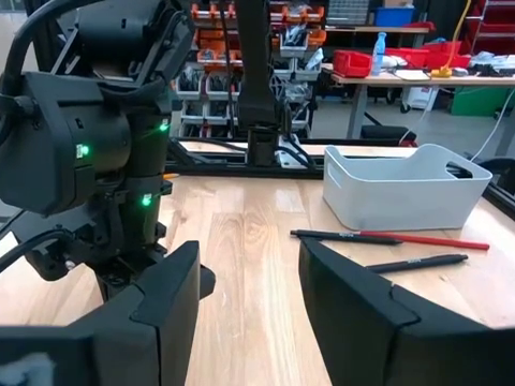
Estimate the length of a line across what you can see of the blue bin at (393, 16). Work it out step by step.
Real size ≈ 38.1 cm
Edge pixels: (376, 17), (412, 17)
Size in the image = 412 − 376 = 36 px
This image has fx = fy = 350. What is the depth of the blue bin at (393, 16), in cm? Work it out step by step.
Depth = focal length × real size ÷ size in the image = 350 × 38.1 ÷ 36 = 370.4 cm
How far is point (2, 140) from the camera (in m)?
0.182
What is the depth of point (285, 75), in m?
2.025
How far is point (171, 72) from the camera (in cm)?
23.0
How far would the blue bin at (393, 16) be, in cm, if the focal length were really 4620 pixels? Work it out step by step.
Depth = focal length × real size ÷ size in the image = 4620 × 38.1 ÷ 36 = 4889.5 cm
